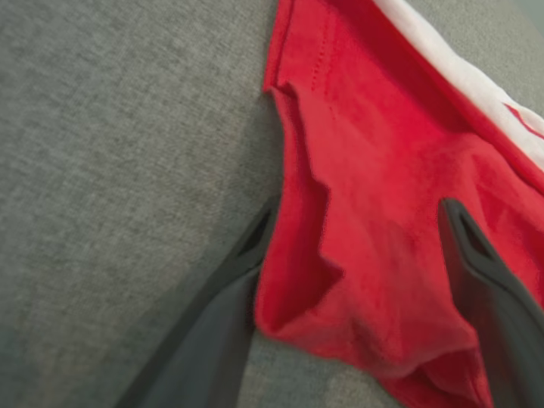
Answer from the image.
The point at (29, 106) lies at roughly 8.8 centimetres from the camera.
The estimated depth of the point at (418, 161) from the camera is 12.9 centimetres.
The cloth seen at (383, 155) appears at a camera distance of 12.5 centimetres.
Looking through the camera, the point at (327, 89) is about 12.3 centimetres away.
